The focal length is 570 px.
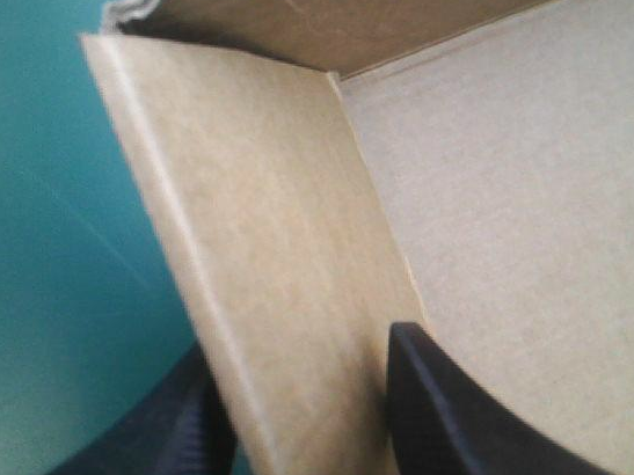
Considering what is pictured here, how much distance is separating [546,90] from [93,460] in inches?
7.63

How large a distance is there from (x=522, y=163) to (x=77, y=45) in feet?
0.701

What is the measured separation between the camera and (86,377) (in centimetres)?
26.9

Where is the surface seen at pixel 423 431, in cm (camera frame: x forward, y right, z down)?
(9.1, 1.7, 3.0)

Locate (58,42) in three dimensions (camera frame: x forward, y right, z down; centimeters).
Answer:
(27.6, -12.6, -9.5)

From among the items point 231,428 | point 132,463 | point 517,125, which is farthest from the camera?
point 517,125

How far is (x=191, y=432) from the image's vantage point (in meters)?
0.083

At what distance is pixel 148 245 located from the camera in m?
0.275

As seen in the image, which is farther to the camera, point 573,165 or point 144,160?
point 573,165

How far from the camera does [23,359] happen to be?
26.7 cm

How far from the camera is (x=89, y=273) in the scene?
27.2 centimetres

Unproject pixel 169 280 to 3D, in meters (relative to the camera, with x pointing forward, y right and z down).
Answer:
(0.276, -0.071, 0.021)

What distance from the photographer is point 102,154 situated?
0.275 metres

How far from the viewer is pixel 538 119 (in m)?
0.210

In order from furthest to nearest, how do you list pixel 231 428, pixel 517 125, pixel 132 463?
pixel 517 125 → pixel 231 428 → pixel 132 463

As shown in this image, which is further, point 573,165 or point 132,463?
point 573,165

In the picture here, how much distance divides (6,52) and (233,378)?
258 millimetres

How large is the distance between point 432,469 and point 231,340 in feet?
0.117

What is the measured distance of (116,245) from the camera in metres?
0.274

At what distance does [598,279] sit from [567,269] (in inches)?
0.47

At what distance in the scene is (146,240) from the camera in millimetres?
275

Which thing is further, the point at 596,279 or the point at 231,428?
the point at 596,279

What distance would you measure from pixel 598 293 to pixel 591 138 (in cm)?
5.7
